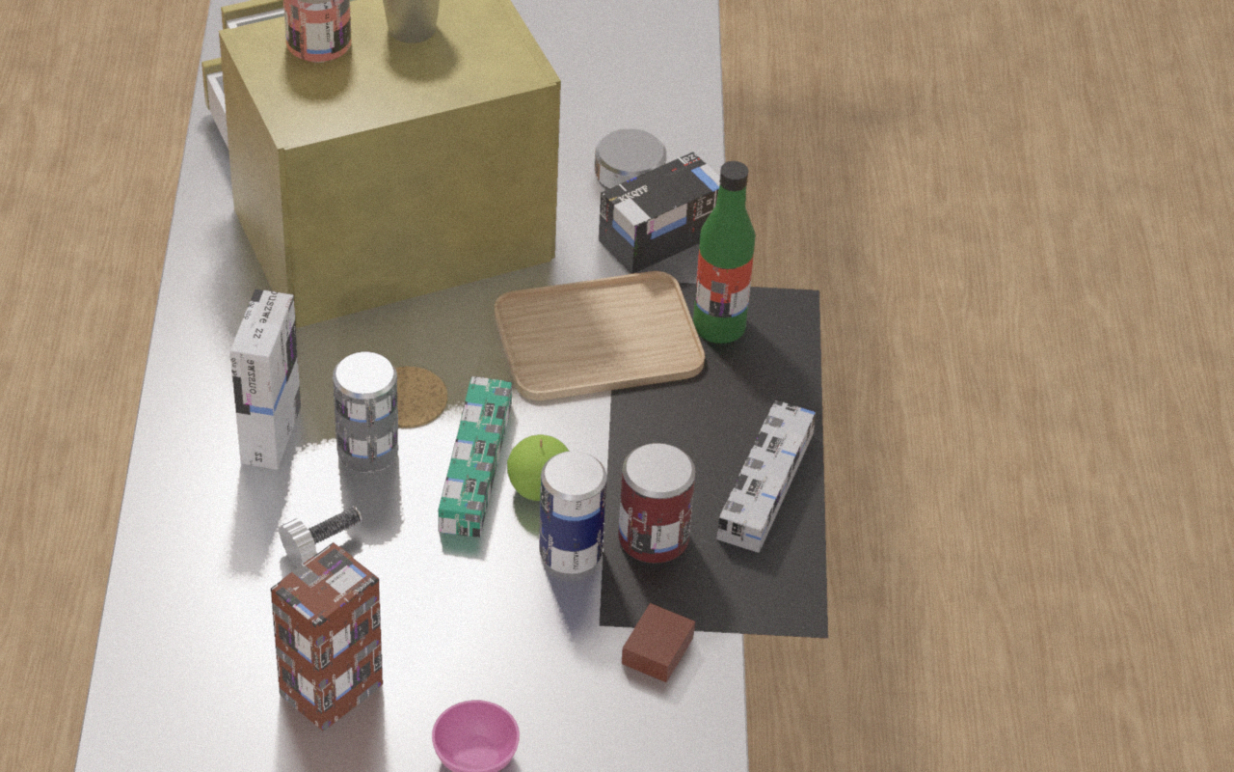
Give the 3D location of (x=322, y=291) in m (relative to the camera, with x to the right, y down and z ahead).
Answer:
(-0.325, -0.104, 2.899)

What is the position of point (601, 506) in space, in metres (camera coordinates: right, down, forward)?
(-0.016, 0.121, 2.636)

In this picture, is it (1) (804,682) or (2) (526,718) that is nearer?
(2) (526,718)

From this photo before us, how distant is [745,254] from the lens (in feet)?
9.327

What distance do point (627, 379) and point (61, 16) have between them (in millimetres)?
1873

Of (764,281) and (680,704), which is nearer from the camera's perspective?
(680,704)

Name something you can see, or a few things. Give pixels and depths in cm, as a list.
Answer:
- box [265,378]: 267.6 cm
- tray [598,335]: 292.9 cm

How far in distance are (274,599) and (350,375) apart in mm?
327

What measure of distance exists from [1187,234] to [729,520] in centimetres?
165.4

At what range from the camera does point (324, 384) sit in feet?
9.397

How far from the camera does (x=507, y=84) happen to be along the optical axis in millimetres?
2821

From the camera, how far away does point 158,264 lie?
397.4 centimetres

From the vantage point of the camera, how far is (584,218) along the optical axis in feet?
10.059

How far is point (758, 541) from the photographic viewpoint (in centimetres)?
271.1

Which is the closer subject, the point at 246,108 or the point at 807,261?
the point at 246,108

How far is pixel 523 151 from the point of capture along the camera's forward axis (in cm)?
287.4

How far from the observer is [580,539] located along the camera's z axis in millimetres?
2651

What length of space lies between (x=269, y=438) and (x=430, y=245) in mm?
316
